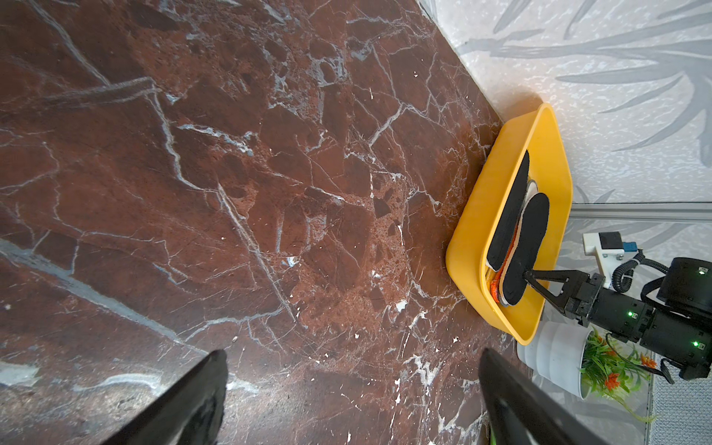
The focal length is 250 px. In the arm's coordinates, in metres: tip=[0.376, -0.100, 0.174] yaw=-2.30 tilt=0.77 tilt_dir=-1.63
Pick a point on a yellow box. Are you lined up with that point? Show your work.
Yellow box: pixel (530, 132)
Where the gripper would land if lowered vertically: (246, 280)
Error right in the image ≈ 0.403 m
Error up in the image ≈ 0.174 m
Image right, in the arm's axes = (cos(yaw), sin(yaw)) = (cos(-2.30), sin(-2.30)) = (-0.666, -0.746)
Image up, in the arm's axes = (-sin(yaw), cos(yaw)) = (0.746, -0.666)
Move = error right × image right + error up × image up = 0.403 × (-0.666, -0.746) + 0.174 × (0.746, -0.666) = (-0.139, -0.417) m
Target = tip + move = (0.376, -0.100) + (-0.139, -0.417) = (0.237, -0.517) m
Distance to move = √((-0.139)² + (-0.417)²) = 0.440 m
Lined up (within 0.02 m)? 0.440 ≥ 0.02, so no
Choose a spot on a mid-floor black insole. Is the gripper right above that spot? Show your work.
Mid-floor black insole: pixel (498, 249)
Where the gripper would land if lowered vertically: (246, 280)
Error right in the image ≈ 0.382 m
Error up in the image ≈ -0.002 m
Image right, in the arm's axes = (cos(yaw), sin(yaw)) = (cos(-2.30), sin(-2.30)) = (-0.666, -0.746)
Image up, in the arm's axes = (-sin(yaw), cos(yaw)) = (0.746, -0.666)
Move = error right × image right + error up × image up = 0.382 × (-0.666, -0.746) + (-0.002) × (0.746, -0.666) = (-0.256, -0.284) m
Target = tip + move = (0.376, -0.100) + (-0.256, -0.284) = (0.120, -0.384) m
Distance to move = √((-0.256)² + (-0.284)²) = 0.382 m
Lined up (within 0.02 m)? 0.382 ≥ 0.02, so no
